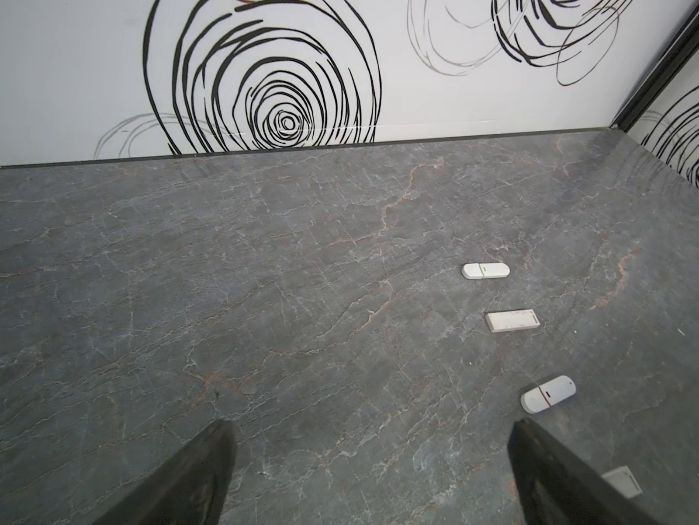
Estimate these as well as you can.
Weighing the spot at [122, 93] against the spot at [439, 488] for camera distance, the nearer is the spot at [439, 488].
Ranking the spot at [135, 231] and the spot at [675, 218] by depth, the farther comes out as the spot at [675, 218].
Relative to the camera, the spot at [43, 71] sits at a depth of 34.2 cm.
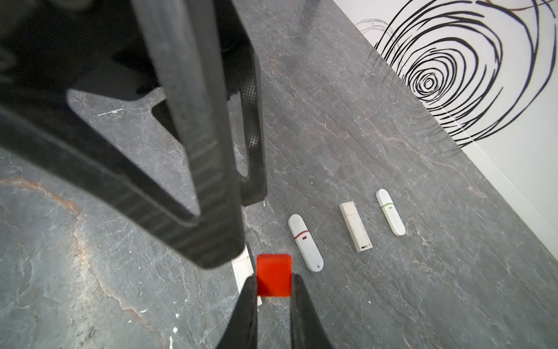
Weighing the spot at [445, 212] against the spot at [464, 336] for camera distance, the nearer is the spot at [464, 336].
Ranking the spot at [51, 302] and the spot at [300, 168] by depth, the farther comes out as the spot at [300, 168].
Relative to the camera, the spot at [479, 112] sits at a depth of 38.0 cm.
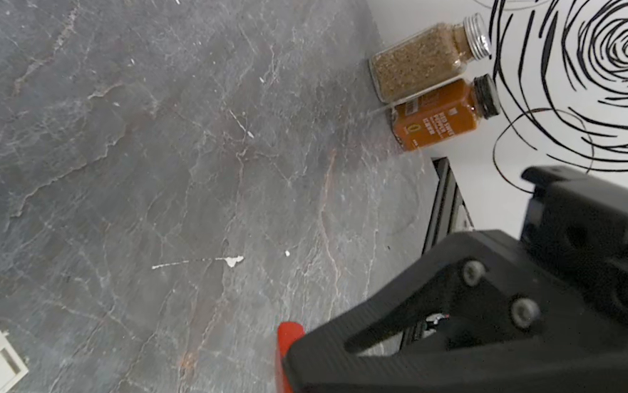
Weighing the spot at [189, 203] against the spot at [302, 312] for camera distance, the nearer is the spot at [189, 203].
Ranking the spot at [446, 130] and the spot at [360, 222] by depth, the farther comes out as the spot at [446, 130].
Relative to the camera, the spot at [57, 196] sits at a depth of 18.7 cm.
